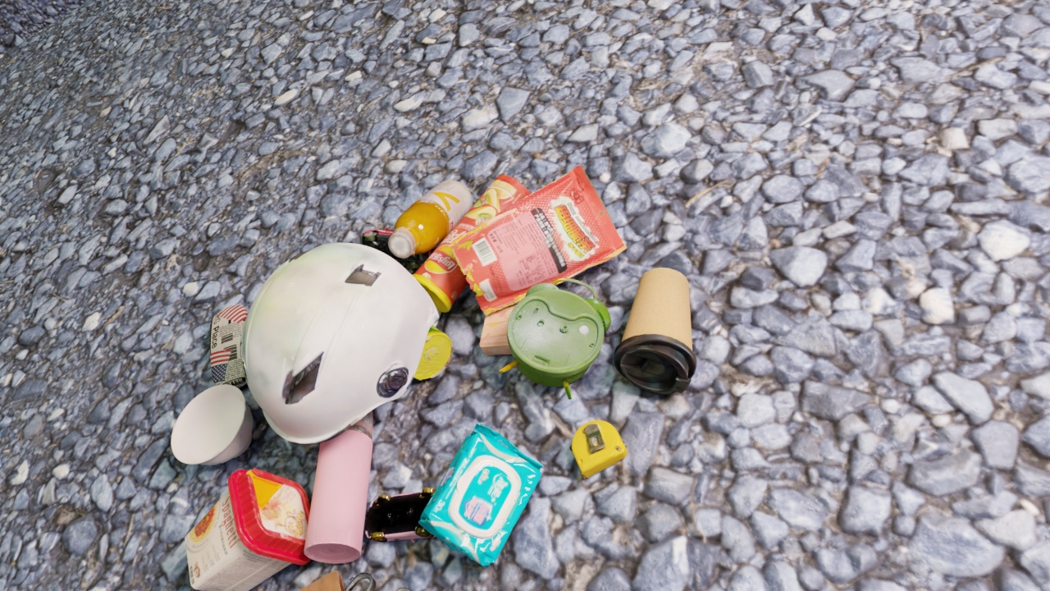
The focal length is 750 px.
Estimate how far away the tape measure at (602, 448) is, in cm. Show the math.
Opposite edges: (574, 457), (620, 435)
Physical size parallel to the image plane: about 5.8 cm
Size in the image = sqrt((620 - 574)^2 + (457 - 435)^2) = 51 px
Depth = focal length * physical size / size in the image = 750 * 5.8 / 51 = 85.3 cm
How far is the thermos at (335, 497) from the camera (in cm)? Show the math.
Opposite edges: (353, 424), (337, 563)
Physical size parallel to the image plane: about 17.2 cm
Size in the image = sqrt((353 - 337)^2 + (563 - 424)^2) = 140 px
Depth = focal length * physical size / size in the image = 750 * 17.2 / 140 = 92.1 cm
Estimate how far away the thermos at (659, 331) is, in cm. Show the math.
Opposite edges: (684, 275), (643, 389)
Physical size parallel to the image plane: about 14.2 cm
Size in the image = sqrt((684 - 643)^2 + (389 - 275)^2) = 121 px
Depth = focal length * physical size / size in the image = 750 * 14.2 / 121 = 88.0 cm
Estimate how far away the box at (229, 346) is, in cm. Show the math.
Opposite edges: (231, 305), (229, 384)
Physical size parallel to the image plane: about 12.2 cm
Size in the image = sqrt((231 - 229)^2 + (384 - 305)^2) = 79 px
Depth = focal length * physical size / size in the image = 750 * 12.2 / 79 = 115.8 cm
